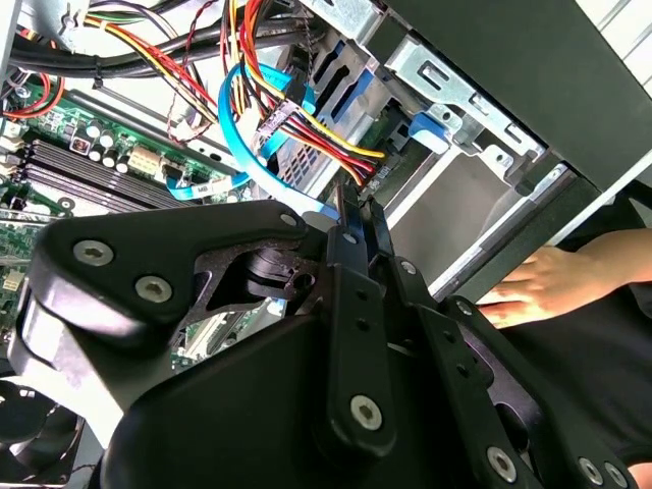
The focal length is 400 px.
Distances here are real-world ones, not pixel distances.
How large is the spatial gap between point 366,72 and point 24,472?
35.5 cm

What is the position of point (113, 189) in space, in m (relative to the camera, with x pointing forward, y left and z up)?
(0.297, 0.156, 0.039)

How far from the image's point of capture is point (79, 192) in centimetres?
29.0

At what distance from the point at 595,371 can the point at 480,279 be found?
503 mm

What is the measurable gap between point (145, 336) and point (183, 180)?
25.5cm

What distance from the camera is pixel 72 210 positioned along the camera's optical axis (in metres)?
0.31

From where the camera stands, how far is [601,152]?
0.539 ft

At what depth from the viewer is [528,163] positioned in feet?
0.56

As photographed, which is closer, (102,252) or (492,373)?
(102,252)

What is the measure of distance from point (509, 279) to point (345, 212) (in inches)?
14.25

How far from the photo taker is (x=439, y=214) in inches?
9.92

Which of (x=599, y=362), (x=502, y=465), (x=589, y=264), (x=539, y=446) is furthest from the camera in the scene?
(x=599, y=362)

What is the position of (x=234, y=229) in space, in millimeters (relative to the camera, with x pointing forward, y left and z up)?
(97, 22, 3)

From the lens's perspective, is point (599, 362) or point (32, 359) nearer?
point (32, 359)

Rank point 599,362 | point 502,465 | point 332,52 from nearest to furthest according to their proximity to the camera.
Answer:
point 502,465 < point 332,52 < point 599,362

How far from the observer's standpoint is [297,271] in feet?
0.37

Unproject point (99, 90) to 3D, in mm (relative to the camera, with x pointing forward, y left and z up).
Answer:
(264, 149, 101)

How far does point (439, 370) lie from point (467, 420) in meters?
0.01

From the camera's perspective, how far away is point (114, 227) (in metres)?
0.08

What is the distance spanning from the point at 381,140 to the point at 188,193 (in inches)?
5.73

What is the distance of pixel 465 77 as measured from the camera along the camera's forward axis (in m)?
0.14

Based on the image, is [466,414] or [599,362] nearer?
[466,414]

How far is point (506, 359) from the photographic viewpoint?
106mm
